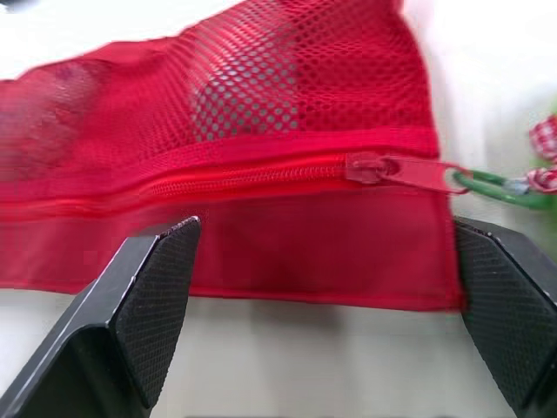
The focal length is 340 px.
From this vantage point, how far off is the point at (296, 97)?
106mm
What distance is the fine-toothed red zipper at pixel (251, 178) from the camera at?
101mm
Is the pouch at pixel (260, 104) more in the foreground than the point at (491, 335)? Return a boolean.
False
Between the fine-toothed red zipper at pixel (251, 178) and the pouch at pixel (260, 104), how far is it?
25mm
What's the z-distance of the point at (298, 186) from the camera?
98mm
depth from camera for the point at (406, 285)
86mm
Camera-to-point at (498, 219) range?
96mm
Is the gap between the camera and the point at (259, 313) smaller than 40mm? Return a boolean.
False
